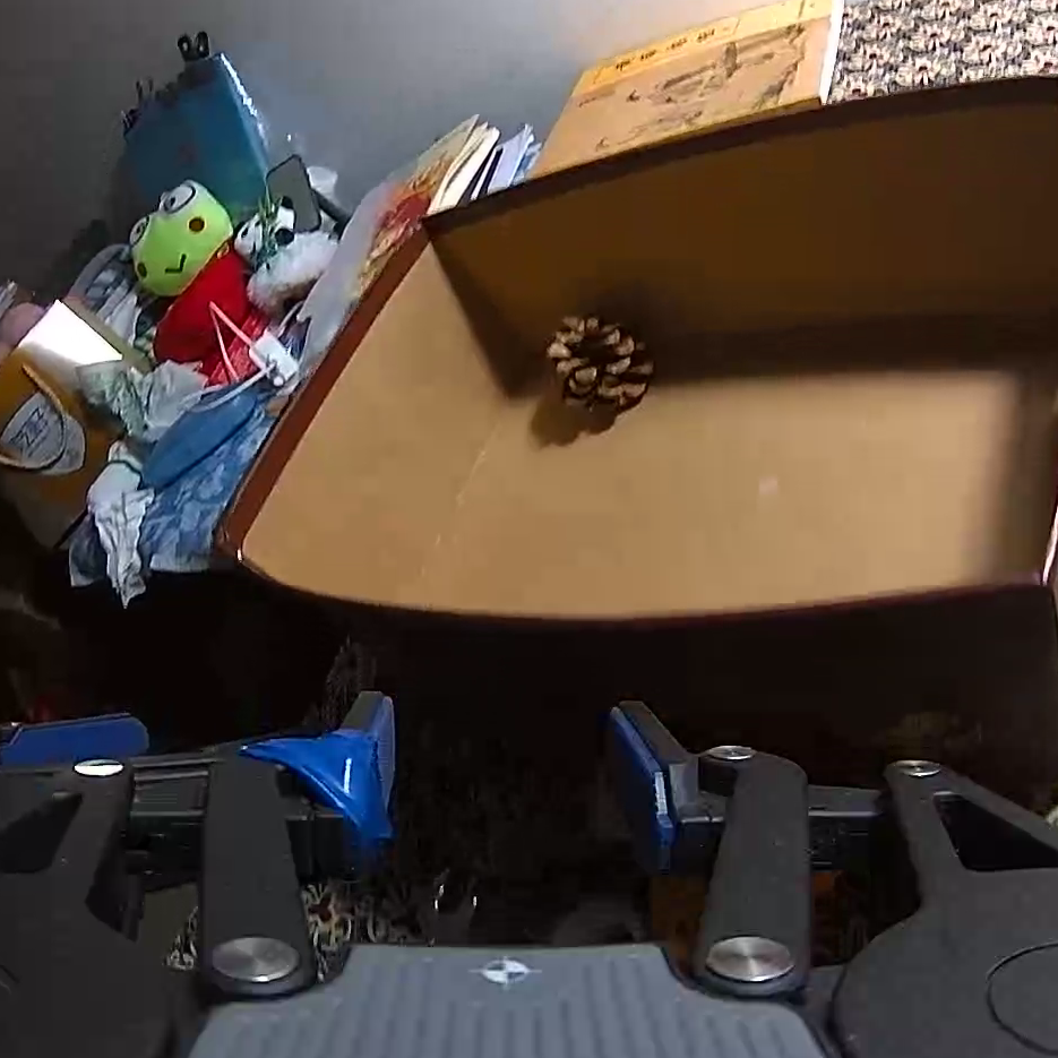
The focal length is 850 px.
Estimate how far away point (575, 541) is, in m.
0.383
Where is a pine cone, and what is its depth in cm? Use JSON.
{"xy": [603, 364], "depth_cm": 39.8}
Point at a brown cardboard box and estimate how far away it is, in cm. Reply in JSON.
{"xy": [829, 543], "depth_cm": 30.1}
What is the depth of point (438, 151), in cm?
75.2
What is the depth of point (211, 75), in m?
0.808
